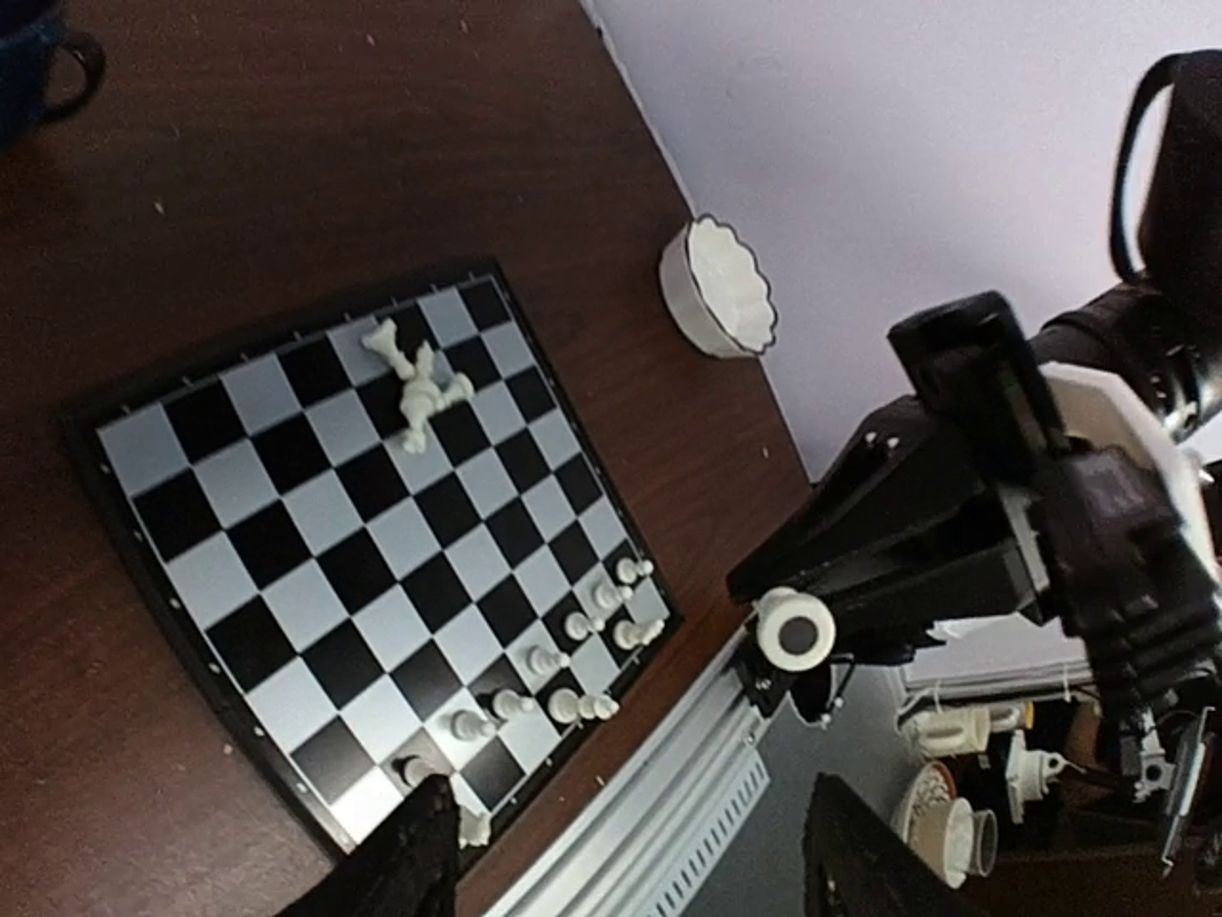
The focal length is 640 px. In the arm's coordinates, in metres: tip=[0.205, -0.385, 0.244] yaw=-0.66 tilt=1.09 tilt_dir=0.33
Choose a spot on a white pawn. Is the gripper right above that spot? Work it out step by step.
White pawn: pixel (468, 726)
Going straight down, the gripper lands at: (269, 738)
Gap right in the picture ~ 0.099 m
Gap up in the picture ~ 0.016 m
Picture right, in the arm's axes = (cos(yaw), sin(yaw)) = (cos(-0.66), sin(-0.66)) = (0.790, -0.613)
Picture up, in the arm's axes = (-sin(yaw), cos(yaw)) = (0.613, 0.790)
Move = gap right * picture right + gap up * picture up = 0.099 * (0.790, -0.613) + 0.016 * (0.613, 0.790) = (0.088, -0.048) m
New position = tip + move = (0.205, -0.385) + (0.088, -0.048) = (0.293, -0.433) m
Length of the move = sqrt(0.088**2 + (-0.048)**2) = 0.100 m
Lined up (within 0.02 m)? 0.100 >= 0.02, so no
